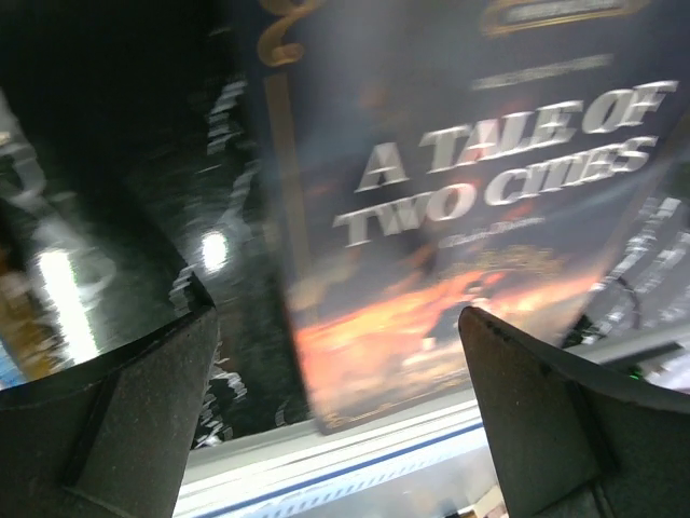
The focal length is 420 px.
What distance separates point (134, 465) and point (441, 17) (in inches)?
4.47

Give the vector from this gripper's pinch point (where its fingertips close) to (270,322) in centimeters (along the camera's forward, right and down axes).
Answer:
(1.8, -2.9, 0.4)

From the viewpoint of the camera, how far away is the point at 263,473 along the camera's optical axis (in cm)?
27.7

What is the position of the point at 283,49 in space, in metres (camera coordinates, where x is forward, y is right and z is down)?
(0.077, -0.012, -0.040)

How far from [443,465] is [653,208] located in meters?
0.341

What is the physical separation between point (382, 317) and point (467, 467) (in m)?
0.436

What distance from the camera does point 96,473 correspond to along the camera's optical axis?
0.076m

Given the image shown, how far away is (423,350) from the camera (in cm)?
18.4

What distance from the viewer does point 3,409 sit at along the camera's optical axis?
5.9cm

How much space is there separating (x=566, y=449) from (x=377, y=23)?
9.1 cm

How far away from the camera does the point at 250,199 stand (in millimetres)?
123

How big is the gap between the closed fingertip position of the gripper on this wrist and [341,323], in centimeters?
0.2

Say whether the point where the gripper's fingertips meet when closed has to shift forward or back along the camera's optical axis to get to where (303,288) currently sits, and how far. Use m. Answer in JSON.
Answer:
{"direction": "back", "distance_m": 0.021}

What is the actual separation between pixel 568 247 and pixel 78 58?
0.552ft

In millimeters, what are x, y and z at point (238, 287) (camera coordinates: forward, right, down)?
(147, -38, 9)

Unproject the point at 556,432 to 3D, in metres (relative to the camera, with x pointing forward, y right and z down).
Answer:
(0.086, 0.044, 0.035)

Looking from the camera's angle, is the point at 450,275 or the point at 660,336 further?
the point at 660,336

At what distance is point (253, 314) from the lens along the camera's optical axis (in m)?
0.160

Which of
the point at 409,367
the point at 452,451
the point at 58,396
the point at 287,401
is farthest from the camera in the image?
the point at 452,451

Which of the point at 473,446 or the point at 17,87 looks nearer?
the point at 17,87

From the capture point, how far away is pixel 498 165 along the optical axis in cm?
11.9

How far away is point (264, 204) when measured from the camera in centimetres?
12.7

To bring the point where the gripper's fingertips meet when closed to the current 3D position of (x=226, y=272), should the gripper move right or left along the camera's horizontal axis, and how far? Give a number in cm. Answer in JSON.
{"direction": "left", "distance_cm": 3.8}

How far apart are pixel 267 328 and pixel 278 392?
0.055 m

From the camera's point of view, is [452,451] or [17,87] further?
[452,451]

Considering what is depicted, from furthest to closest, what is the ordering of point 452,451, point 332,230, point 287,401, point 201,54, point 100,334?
point 452,451, point 287,401, point 100,334, point 332,230, point 201,54

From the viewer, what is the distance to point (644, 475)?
2.46 inches
